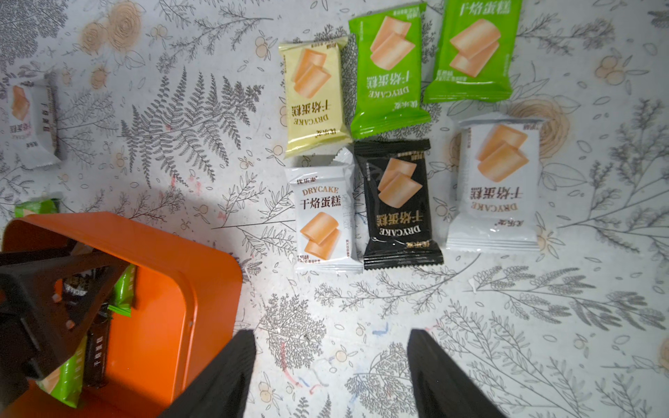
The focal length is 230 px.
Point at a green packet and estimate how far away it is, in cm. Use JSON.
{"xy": [479, 28], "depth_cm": 15.0}
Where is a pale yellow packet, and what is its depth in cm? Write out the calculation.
Location: (312, 61)
Edges: (286, 98), (342, 95)
Span in pixels = sqrt((342 - 286)^2 + (98 - 95)^2) = 56 px
Physical span ≈ 4.3 cm
Depth = focal length * physical span / span in pixels = 230 * 4.3 / 56 = 17.7 cm
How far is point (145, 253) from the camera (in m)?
0.174
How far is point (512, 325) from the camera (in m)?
0.165
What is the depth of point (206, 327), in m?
0.172
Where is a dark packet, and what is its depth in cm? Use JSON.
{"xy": [391, 163], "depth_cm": 16.5}
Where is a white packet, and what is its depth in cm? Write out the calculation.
Location: (321, 186)
Edges: (295, 215), (353, 210)
Span in pixels = sqrt((353 - 295)^2 + (215 - 210)^2) = 58 px
Physical span ≈ 4.4 cm
Depth = focal length * physical span / span in pixels = 230 * 4.4 / 58 = 17.4 cm
